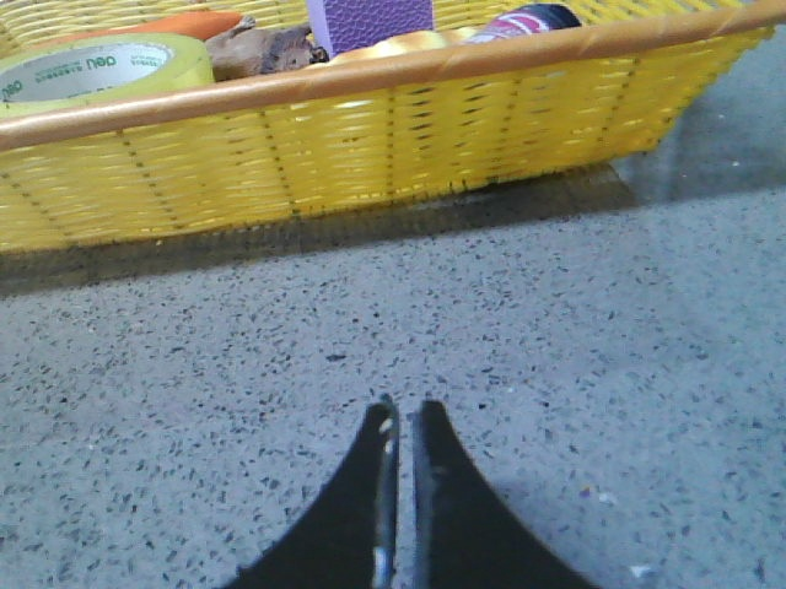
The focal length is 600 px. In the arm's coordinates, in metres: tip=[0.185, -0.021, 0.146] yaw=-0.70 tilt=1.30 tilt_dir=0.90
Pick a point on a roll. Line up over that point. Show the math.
Roll: at (100, 73)
Going straight down, the gripper lands at: (423, 553)
Gap right in the image ~ -0.147 m
Gap up in the image ~ 0.242 m
Image right, in the arm's axes = (cos(yaw), sin(yaw)) = (cos(-0.70), sin(-0.70)) = (0.765, -0.644)
Image up, in the arm's axes = (-sin(yaw), cos(yaw)) = (0.644, 0.765)
Move = gap right * image right + gap up * image up = -0.147 * (0.765, -0.644) + 0.242 * (0.644, 0.765) = (0.043, 0.280) m
Goal = tip + move = (0.185, -0.021) + (0.043, 0.280) = (0.228, 0.259) m
Length of the move = sqrt(0.043**2 + 0.280**2) = 0.283 m
Lined up to begin with (within 0.02 m)? 0.283 >= 0.02, so no
